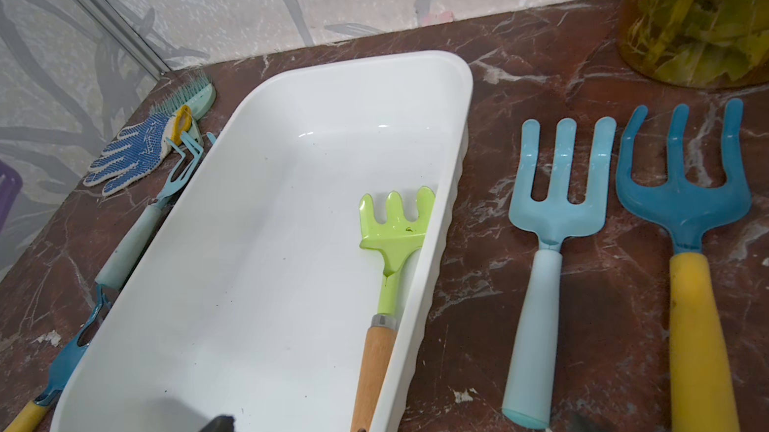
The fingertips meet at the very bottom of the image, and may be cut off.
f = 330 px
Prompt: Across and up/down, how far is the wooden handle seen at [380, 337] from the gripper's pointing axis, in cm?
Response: It's 1.3 centimetres left and 7.2 centimetres down in the gripper's frame.

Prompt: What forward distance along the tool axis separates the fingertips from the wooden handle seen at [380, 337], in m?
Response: 0.116 metres.

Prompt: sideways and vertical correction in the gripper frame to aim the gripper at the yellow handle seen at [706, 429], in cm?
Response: Move 14.6 centimetres right and 5.8 centimetres down.

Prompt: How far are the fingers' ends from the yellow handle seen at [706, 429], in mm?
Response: Close to 162 millimetres.

